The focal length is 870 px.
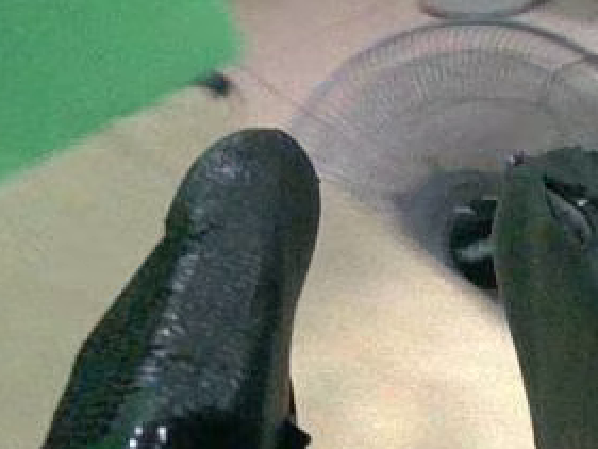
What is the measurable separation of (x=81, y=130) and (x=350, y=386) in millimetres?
260

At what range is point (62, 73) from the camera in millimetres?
464

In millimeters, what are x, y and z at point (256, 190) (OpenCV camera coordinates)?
(-4, -3, 81)

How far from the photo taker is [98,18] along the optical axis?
459 mm

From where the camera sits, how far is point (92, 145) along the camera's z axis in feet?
1.577

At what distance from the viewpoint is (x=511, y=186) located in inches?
3.77

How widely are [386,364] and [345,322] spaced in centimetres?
2.7

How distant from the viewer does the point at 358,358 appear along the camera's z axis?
0.296 meters

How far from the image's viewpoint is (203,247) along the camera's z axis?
7.2 cm

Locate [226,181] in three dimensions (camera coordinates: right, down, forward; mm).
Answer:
(-7, -4, 81)

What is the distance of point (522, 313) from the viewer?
0.095 meters

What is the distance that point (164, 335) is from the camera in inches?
2.55

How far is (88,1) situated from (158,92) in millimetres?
67

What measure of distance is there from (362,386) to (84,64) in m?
0.264

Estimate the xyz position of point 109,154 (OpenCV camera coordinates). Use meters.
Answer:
(-0.101, -0.038, 0.467)

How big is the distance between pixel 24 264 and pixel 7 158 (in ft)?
0.292

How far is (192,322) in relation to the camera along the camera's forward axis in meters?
0.066
